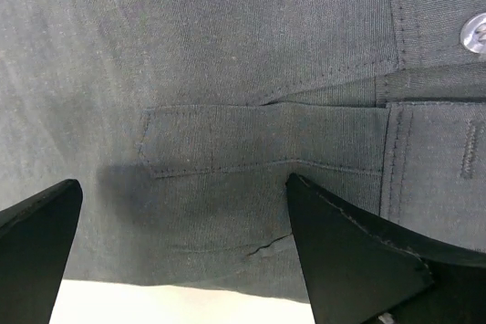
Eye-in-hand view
* **closer_to_gripper the small pale button vs the grey cloth near <172, 63>:** the grey cloth
